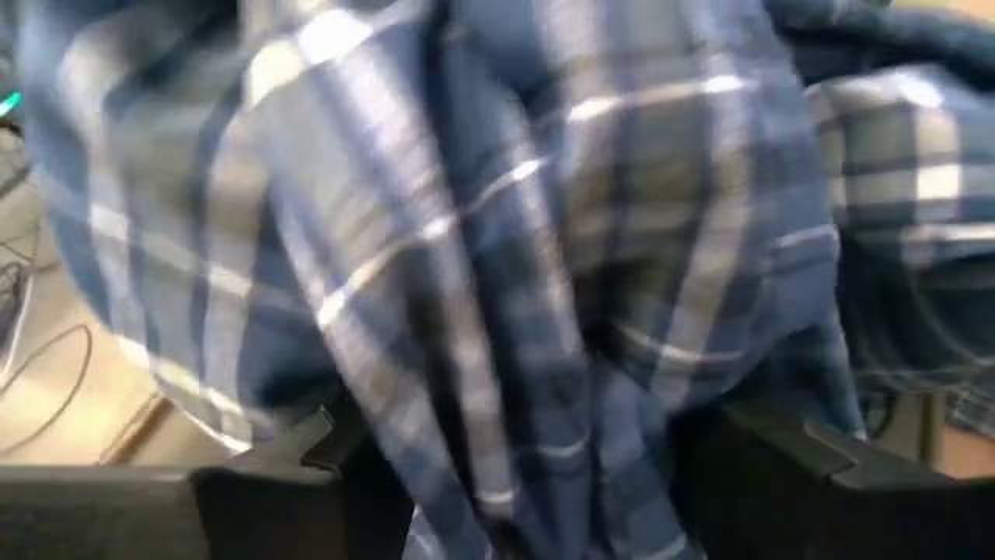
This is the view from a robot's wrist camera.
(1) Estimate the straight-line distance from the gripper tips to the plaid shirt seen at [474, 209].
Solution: Around 5.5 centimetres to the plaid shirt seen at [474, 209].
